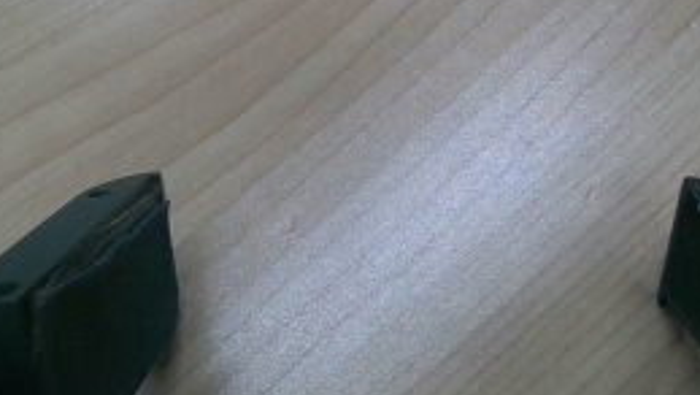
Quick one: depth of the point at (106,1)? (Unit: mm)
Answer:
134
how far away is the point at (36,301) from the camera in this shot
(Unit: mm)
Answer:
62
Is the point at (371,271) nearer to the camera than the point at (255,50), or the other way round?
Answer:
point at (371,271)
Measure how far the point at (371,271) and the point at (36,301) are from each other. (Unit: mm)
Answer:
56
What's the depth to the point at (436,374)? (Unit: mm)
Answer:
97
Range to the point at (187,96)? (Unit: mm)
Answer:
122
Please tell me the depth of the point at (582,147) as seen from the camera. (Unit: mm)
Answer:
115
